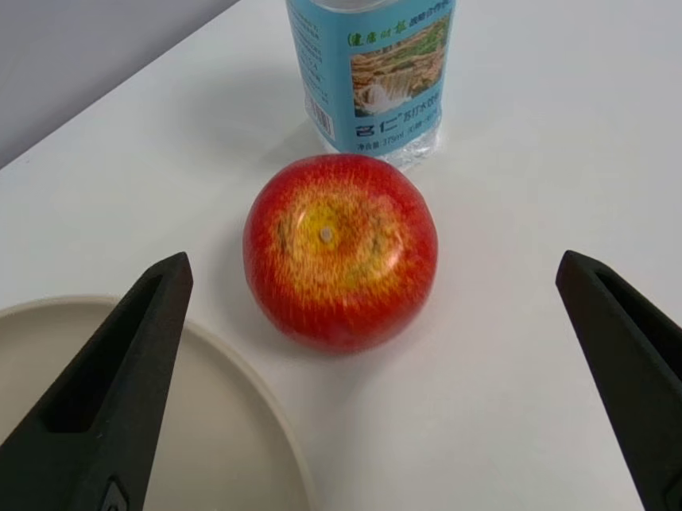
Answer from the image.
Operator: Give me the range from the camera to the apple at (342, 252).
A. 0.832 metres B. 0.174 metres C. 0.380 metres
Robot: B
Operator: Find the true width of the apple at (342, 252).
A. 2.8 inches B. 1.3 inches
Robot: A
